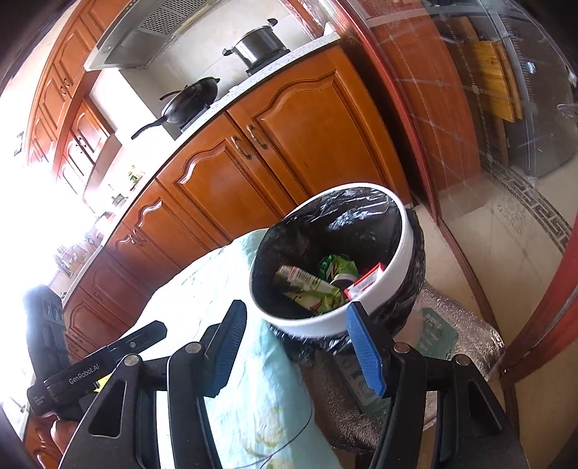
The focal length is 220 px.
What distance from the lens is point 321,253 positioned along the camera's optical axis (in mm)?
343

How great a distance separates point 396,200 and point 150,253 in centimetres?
138.4

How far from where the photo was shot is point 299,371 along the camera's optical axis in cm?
20.2

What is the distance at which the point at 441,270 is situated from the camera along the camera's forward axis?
62.5 centimetres

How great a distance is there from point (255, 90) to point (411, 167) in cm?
65.4

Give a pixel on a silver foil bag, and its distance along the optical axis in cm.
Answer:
[458,347], 29.6 cm

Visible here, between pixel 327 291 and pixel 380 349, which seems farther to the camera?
pixel 327 291

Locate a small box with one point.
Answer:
(303, 280)

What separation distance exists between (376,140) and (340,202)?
21.94 inches

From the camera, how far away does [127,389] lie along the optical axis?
0.046 metres

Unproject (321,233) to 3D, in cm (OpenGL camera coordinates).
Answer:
(4.1, 2.1, -32.6)

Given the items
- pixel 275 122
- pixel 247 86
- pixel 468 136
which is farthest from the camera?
pixel 275 122

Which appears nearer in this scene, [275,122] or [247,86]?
[247,86]

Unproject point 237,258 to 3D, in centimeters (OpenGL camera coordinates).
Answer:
(-10.2, -1.9, -39.3)

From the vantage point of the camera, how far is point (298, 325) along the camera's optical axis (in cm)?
18.2

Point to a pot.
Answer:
(257,44)

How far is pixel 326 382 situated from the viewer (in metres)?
0.399

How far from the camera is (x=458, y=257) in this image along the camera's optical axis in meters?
0.589

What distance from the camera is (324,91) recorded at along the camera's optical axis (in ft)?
1.929

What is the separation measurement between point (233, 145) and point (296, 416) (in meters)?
0.812

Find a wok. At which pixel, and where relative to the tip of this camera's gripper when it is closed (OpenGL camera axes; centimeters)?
(191, 99), offset (-46.6, 71.0, -63.8)
